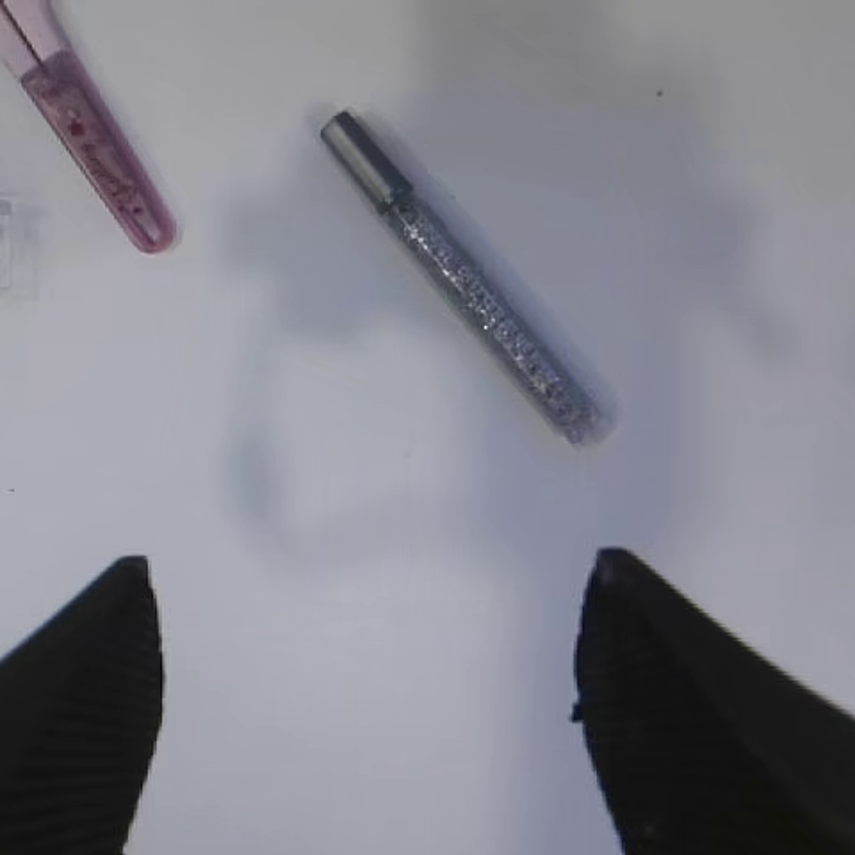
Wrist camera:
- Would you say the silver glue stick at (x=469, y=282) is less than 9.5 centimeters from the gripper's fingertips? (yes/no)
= no
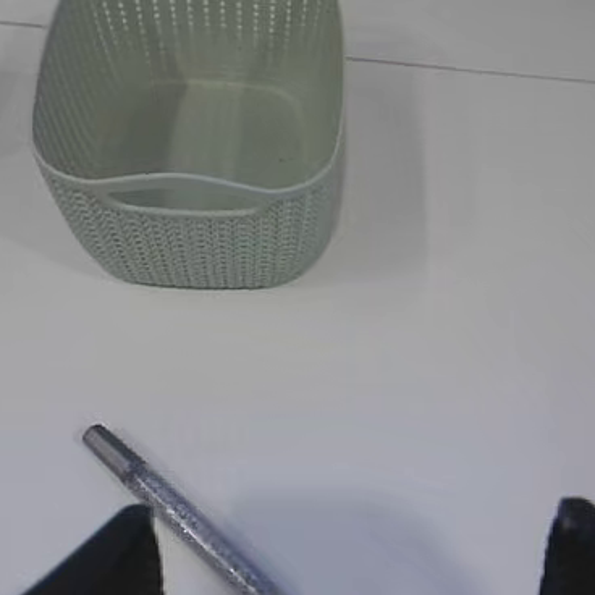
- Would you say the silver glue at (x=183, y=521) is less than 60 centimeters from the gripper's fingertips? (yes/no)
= yes
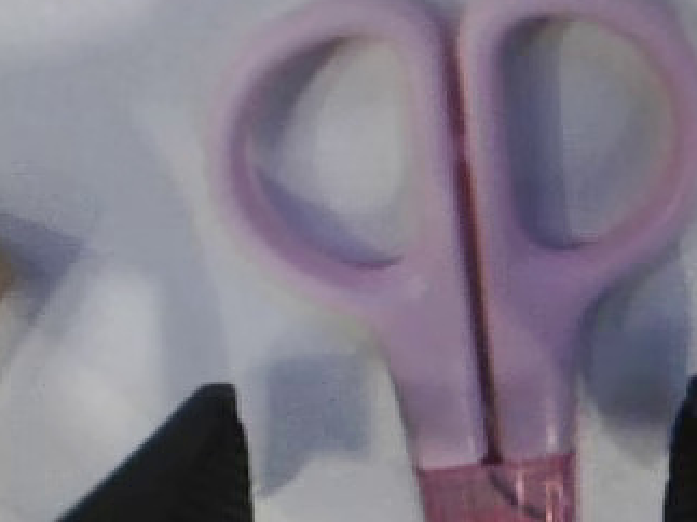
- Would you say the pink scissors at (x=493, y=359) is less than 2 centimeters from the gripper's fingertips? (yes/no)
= yes
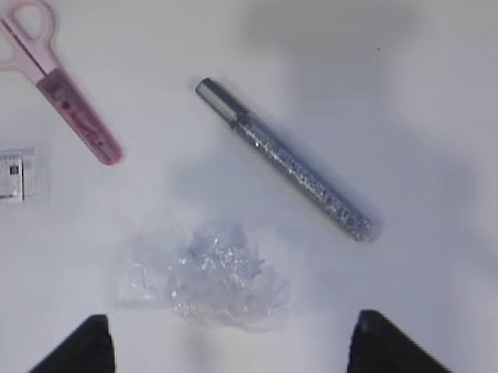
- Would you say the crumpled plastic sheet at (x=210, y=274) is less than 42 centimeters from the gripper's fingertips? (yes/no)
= yes
